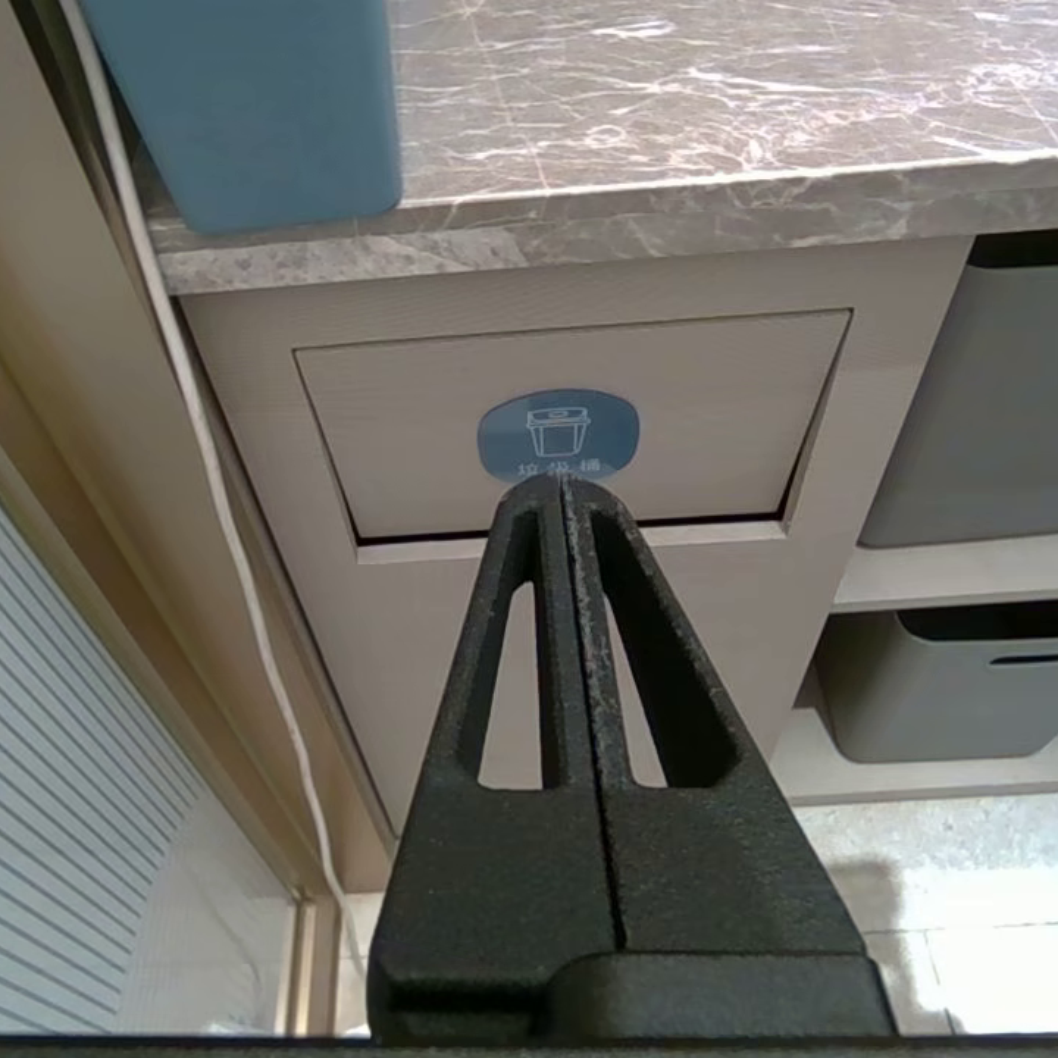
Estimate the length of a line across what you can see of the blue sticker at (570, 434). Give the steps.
Actual span ≈ 10.0 cm
Opposite edges: (477, 439), (637, 431)
Apparent span = √((637 − 477)² + (439 − 431)²) = 160 px
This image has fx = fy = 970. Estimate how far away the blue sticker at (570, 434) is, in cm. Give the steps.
Distance = focal length × actual span / apparent span = 970 × 10.0 / 160 = 60.6 cm
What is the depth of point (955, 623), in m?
0.968
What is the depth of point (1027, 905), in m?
1.042
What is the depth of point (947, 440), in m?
0.675
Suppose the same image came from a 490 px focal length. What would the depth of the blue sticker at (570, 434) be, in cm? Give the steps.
Distance = focal length × actual span / apparent span = 490 × 10.0 / 160 = 30.6 cm
